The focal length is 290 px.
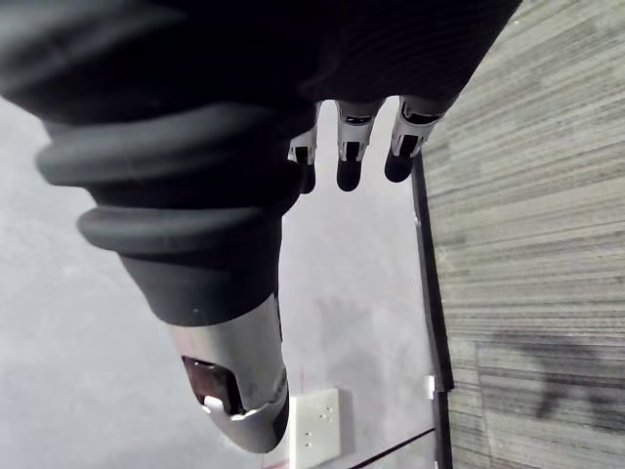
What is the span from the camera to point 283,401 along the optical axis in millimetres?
86

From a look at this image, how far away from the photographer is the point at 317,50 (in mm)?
51

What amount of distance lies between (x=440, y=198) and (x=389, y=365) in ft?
1.43

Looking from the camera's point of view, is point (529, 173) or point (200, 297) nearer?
point (200, 297)

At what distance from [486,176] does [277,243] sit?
0.74 meters

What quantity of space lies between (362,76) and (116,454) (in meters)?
0.34

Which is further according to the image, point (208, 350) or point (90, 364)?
point (90, 364)

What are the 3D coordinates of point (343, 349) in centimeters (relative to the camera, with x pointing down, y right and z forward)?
(16.7, 6.1, 47.1)

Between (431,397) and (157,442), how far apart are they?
541 mm

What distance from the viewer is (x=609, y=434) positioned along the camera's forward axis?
45.0 centimetres

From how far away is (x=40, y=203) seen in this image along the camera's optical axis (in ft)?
0.84

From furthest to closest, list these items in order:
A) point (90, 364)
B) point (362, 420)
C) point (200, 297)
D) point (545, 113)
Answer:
point (545, 113)
point (362, 420)
point (90, 364)
point (200, 297)

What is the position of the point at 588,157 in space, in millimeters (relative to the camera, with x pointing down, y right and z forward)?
(-160, 519, 532)

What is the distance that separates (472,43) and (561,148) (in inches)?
27.23

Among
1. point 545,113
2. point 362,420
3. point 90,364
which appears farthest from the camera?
point 545,113

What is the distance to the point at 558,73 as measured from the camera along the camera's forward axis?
23.13 inches

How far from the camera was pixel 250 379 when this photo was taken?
0.07 metres

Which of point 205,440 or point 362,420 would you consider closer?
point 205,440

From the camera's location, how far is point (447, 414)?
0.64 metres

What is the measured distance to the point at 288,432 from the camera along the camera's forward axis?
372 mm

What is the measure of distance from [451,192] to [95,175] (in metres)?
0.79

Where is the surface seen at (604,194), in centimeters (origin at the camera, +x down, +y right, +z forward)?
(-8.8, 52.5, 50.7)

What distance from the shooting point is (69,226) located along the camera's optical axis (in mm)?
267
